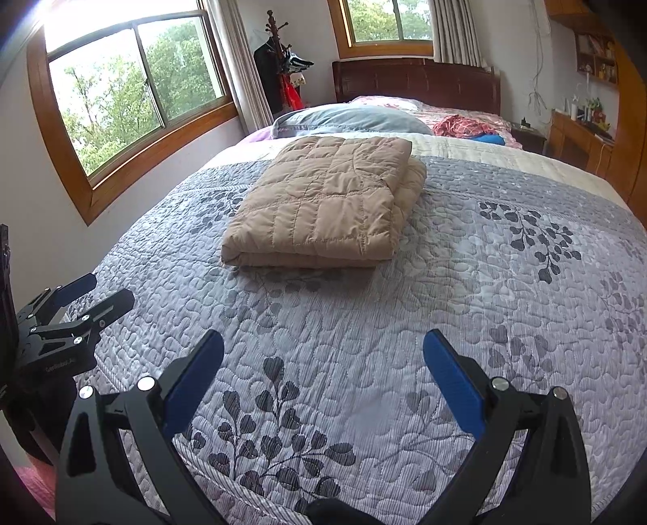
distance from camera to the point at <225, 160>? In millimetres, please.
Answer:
751 mm.
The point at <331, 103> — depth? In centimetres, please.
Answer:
231.3 cm.
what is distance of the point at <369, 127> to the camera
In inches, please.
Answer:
34.6 in.
